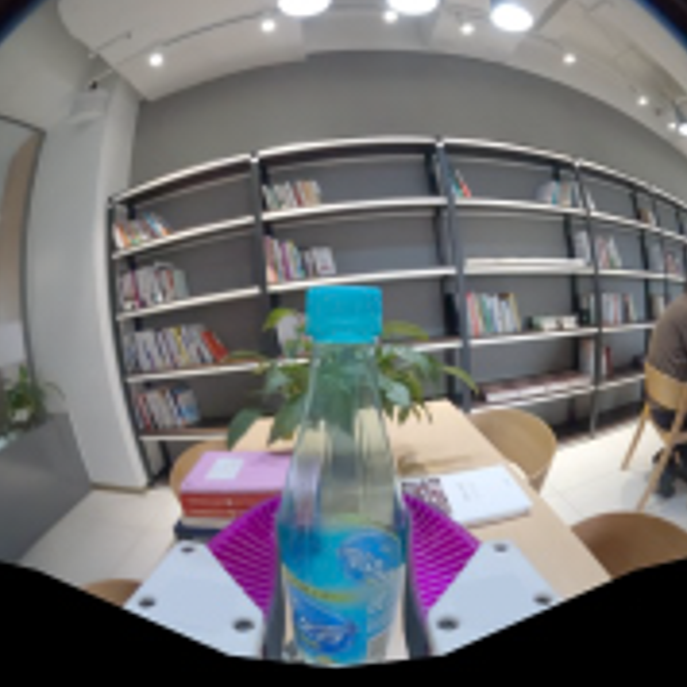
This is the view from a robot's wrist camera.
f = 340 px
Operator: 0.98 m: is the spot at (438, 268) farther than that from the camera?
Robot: yes
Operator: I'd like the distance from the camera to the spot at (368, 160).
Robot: approx. 1.96 m
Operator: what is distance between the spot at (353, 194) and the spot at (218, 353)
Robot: approx. 1.30 m
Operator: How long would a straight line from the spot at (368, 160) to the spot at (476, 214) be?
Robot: approx. 0.78 m
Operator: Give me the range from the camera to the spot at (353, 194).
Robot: approx. 2.00 m
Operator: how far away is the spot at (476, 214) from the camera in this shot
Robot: approx. 1.98 m
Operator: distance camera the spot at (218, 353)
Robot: approx. 1.98 m
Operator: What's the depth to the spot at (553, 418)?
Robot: approx. 2.19 m
